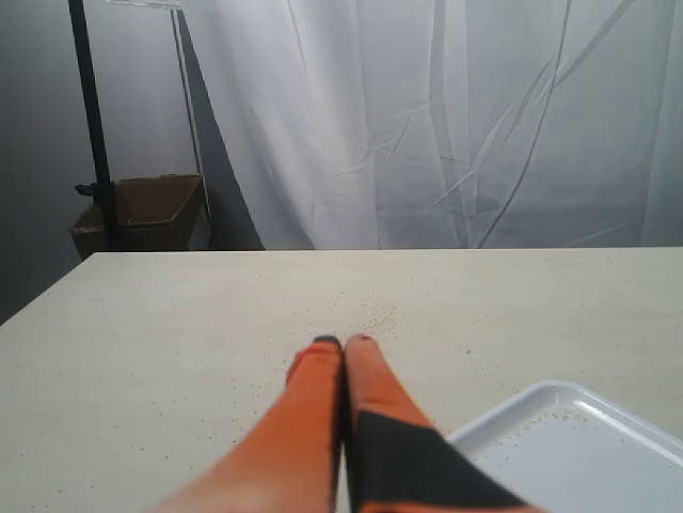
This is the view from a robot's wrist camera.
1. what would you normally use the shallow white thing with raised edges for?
it's a tray, normally used for holding or carrying things.
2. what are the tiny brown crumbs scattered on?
they're scattered on the pale tabletop and on the white tray.
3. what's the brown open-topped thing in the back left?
it's a box that looks like cardboard.
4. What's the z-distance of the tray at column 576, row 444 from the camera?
38.8 cm
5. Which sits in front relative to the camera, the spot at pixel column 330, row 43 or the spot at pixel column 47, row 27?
The spot at pixel column 330, row 43
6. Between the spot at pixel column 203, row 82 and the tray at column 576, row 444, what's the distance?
83.2 cm
